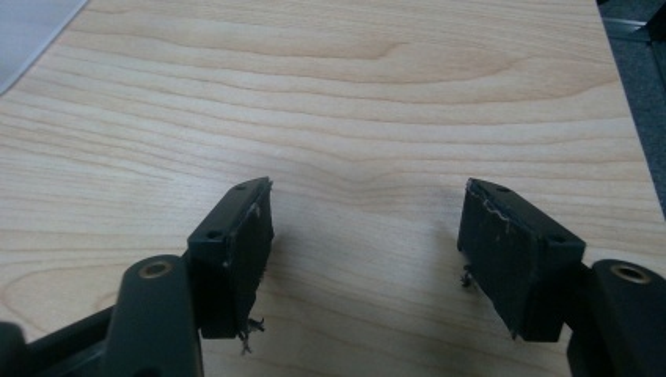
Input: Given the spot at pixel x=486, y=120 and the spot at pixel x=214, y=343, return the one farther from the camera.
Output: It would be the spot at pixel x=486, y=120.
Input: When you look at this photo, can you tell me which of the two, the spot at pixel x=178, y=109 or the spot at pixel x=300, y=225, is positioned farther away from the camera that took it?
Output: That would be the spot at pixel x=178, y=109.
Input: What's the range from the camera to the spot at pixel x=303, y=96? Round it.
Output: 14 cm, roughly.
